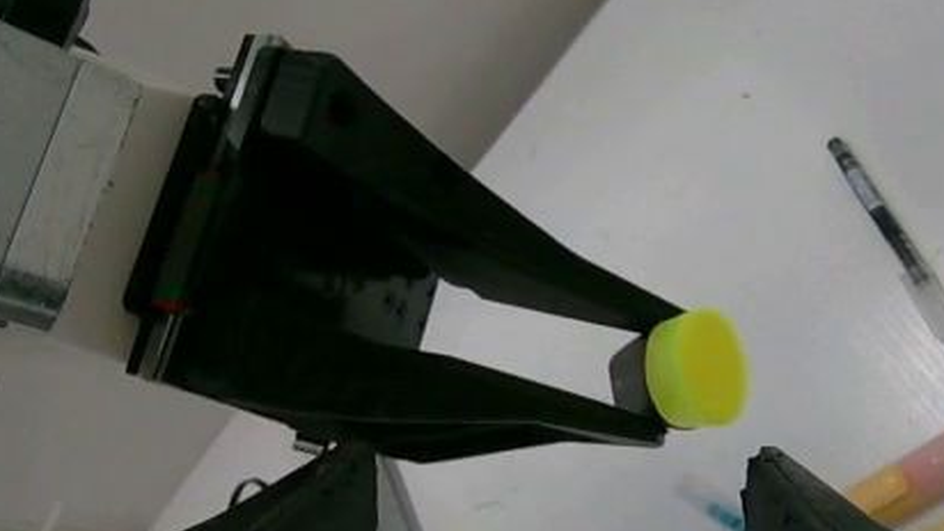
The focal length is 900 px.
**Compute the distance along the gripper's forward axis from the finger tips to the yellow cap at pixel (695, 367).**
It's 39 millimeters.

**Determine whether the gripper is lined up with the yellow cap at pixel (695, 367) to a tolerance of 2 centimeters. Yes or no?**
no

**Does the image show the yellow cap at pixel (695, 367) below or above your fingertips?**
In the image, the yellow cap at pixel (695, 367) is above the fingertips.

